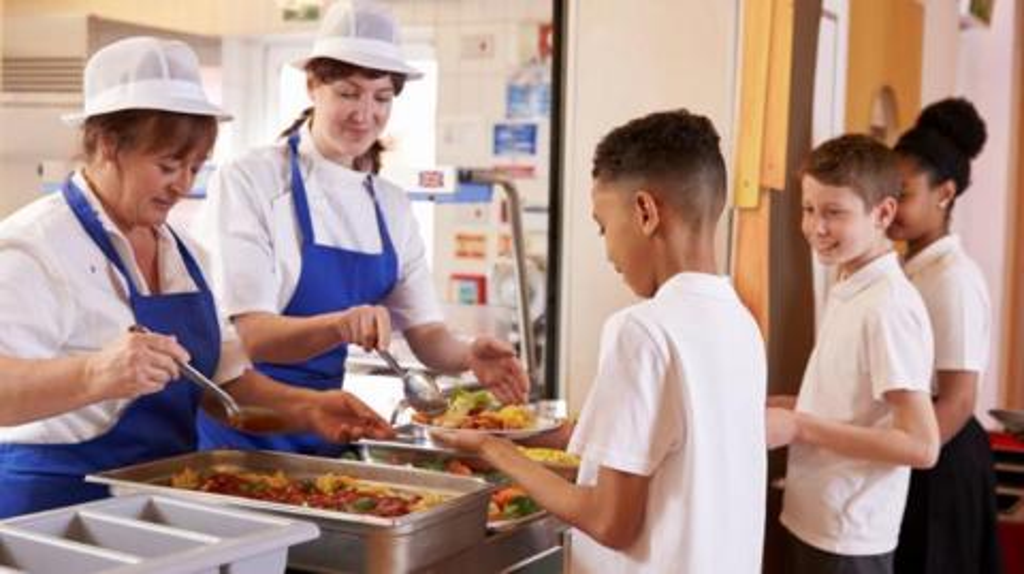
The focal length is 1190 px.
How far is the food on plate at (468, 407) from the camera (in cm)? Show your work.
Opposite edges: (416, 413), (535, 421)
True span ~ 20.6 cm
Apparent span = sqrt((535 - 416)**2 + (421 - 413)**2) = 119 px
Distance = focal length * true span / apparent span = 1190 * 20.6 / 119 = 206.0 cm
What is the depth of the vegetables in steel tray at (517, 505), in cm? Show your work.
Opposite edges: (488, 507), (541, 507)
True span ~ 7.3 cm
Apparent span = 541 - 488 = 53 px
Distance = focal length * true span / apparent span = 1190 * 7.3 / 53 = 163.9 cm
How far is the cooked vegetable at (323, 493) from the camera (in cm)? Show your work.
Opposite edges: (178, 471), (433, 506)
True span ~ 33.8 cm
Apparent span = sqrt((433 - 178)**2 + (506 - 471)**2) = 257 px
Distance = focal length * true span / apparent span = 1190 * 33.8 / 257 = 156.5 cm
